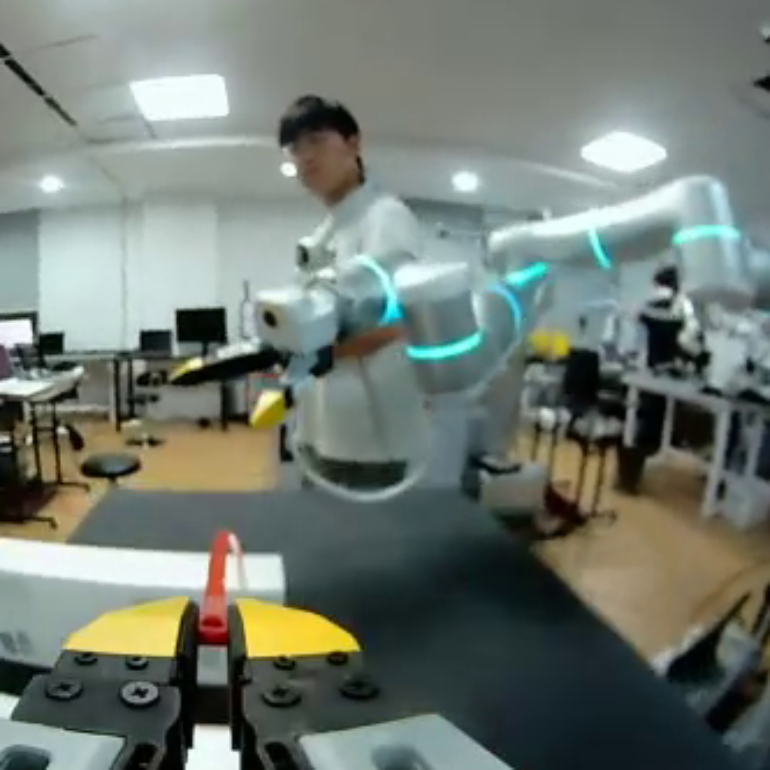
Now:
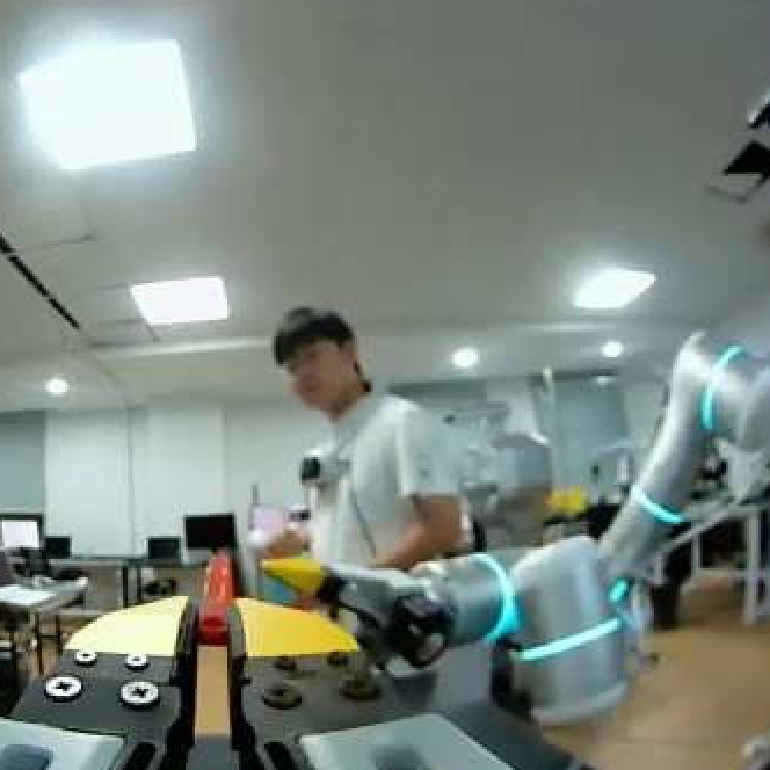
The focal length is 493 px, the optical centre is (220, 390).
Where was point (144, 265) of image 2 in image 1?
[145, 64]
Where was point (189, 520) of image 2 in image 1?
[180, 314]
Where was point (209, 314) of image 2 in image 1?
[209, 111]
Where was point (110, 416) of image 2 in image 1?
[104, 212]
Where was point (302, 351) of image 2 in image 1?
[306, 137]
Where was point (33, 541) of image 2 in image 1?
[28, 339]
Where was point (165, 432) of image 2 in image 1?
[160, 228]
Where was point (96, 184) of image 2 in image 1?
out of view
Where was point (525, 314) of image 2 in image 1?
[531, 152]
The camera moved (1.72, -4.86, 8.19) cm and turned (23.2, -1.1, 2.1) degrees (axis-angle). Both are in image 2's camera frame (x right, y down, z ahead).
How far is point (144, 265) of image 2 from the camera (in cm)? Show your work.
Same point in image 1: (145, 64)
Lens distortion: too large to triangulate
Depth by eye ~ 289.7 cm
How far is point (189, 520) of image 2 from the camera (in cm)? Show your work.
Same point in image 1: (180, 314)
Lens distortion: small
Without the rotation = (180, 314) rotated by (-23.2, 1.1, -2.1) degrees = (190, 518)
Parallax in y = 518 - 520 = -2 px, too small to triangulate
Depth by eye ~ 462.9 cm
